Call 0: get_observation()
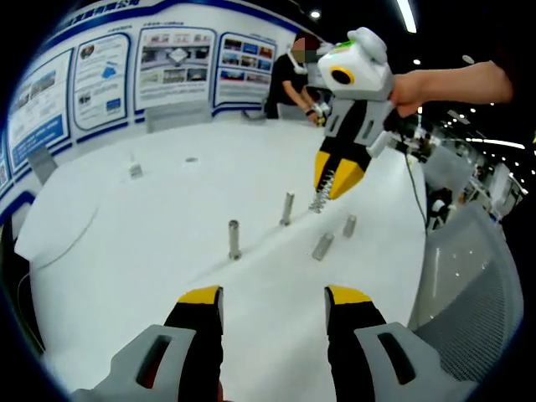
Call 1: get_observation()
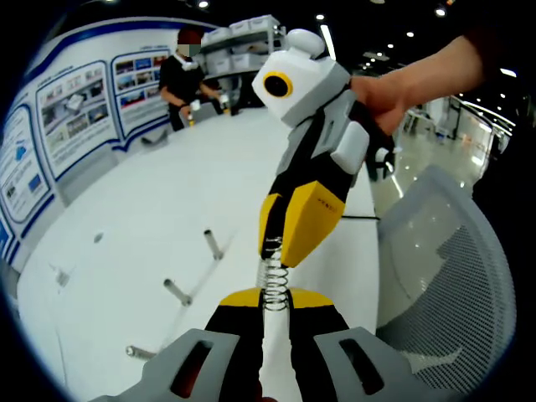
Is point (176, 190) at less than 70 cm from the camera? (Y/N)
Y.
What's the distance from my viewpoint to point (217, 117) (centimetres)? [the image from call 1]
136.8 cm.
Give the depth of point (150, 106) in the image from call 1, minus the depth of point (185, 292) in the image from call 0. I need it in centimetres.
148.2 cm.
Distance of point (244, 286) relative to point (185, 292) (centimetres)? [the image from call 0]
7.0 cm.
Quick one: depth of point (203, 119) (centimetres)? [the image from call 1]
129.8 cm.
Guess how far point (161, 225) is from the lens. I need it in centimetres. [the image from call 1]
32.5 cm.
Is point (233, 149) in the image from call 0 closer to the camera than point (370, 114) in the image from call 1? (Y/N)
N.
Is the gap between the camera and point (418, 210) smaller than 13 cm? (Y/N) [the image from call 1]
N.
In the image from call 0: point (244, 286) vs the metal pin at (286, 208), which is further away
The metal pin at (286, 208).
